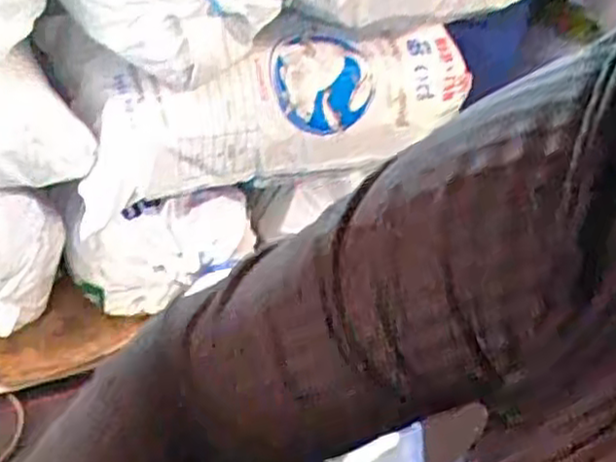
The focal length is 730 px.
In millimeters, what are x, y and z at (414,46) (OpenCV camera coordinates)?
(216, -379, 1531)

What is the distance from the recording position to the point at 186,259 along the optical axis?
1491 millimetres

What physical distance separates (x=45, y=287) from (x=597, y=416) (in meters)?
1.339

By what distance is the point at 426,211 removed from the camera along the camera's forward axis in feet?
0.813

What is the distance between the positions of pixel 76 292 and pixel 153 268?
0.612ft

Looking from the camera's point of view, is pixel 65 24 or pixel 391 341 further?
pixel 65 24

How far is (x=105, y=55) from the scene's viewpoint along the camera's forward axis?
123.5 centimetres

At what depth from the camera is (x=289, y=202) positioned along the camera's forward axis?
5.347 ft

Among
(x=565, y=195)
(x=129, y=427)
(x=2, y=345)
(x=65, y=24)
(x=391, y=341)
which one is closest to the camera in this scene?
(x=565, y=195)

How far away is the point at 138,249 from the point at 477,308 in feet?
4.005

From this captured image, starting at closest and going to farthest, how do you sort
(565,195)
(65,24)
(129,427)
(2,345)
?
(565,195)
(129,427)
(65,24)
(2,345)

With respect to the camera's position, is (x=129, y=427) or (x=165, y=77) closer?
(x=129, y=427)

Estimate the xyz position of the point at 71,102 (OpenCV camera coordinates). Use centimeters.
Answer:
(-44.4, -24.2, 134.5)

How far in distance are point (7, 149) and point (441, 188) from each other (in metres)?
1.178

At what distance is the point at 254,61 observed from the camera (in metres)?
1.409

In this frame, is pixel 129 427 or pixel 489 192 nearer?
pixel 489 192

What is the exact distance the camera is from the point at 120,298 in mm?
1466

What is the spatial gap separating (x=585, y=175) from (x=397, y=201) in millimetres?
67

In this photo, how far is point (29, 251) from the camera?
1.384 m

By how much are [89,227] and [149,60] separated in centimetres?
32.8

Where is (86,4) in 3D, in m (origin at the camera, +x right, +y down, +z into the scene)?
(-0.333, -0.341, 1.076)

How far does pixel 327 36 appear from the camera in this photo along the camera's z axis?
1.413 meters

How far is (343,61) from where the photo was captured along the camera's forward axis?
149.5 cm
